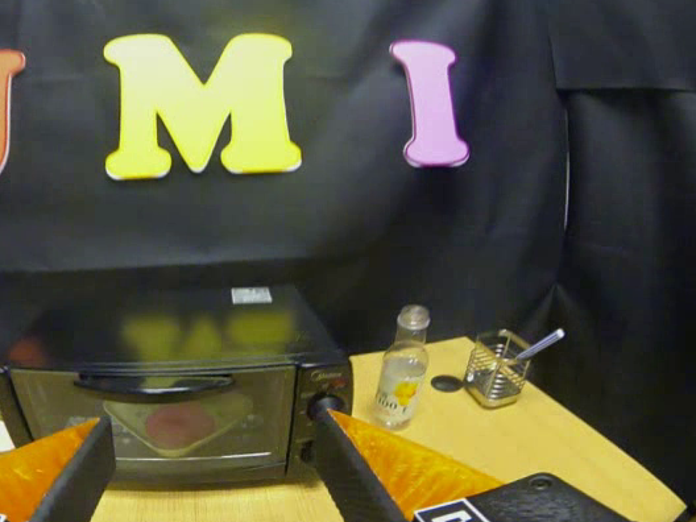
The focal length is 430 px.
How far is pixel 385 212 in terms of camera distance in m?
0.836

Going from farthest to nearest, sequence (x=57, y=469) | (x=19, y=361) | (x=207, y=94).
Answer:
1. (x=207, y=94)
2. (x=19, y=361)
3. (x=57, y=469)

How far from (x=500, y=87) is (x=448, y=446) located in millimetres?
871

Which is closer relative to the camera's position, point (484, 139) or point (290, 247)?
point (290, 247)

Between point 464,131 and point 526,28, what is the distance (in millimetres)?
441

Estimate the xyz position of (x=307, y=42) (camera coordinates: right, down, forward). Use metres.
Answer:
(-0.050, -0.489, 0.736)

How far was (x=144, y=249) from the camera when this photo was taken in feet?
2.173

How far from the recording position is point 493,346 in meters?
0.650

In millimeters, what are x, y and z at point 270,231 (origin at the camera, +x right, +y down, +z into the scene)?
(-139, -61, 754)

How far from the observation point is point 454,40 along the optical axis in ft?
2.746

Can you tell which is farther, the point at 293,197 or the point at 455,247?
the point at 455,247

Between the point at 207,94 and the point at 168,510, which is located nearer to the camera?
the point at 168,510

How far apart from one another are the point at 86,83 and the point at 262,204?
419mm

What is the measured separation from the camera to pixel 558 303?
1055 mm

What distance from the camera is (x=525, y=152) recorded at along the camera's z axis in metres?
0.966

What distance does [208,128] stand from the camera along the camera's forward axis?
27.39 inches

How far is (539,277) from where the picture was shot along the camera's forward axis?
1.061 m

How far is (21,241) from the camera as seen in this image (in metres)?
0.561

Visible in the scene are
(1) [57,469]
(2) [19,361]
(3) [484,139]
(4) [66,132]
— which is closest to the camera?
(1) [57,469]

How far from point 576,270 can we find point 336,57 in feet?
2.692

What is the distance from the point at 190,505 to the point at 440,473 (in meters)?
0.389

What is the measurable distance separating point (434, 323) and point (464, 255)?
18.6 cm

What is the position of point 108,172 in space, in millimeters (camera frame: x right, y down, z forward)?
(-408, -179, 630)
